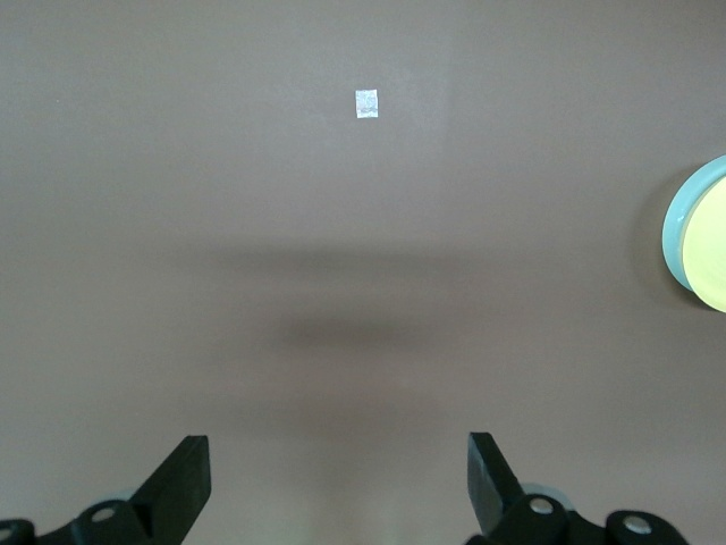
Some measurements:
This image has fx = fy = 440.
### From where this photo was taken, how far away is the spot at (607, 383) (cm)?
59.0cm

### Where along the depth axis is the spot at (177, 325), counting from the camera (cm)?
55.3cm

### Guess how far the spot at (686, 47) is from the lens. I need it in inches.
18.8in

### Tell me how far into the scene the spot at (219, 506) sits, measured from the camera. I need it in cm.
63.3cm

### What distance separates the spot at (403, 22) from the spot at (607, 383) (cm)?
51.9cm

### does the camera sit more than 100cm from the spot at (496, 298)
No

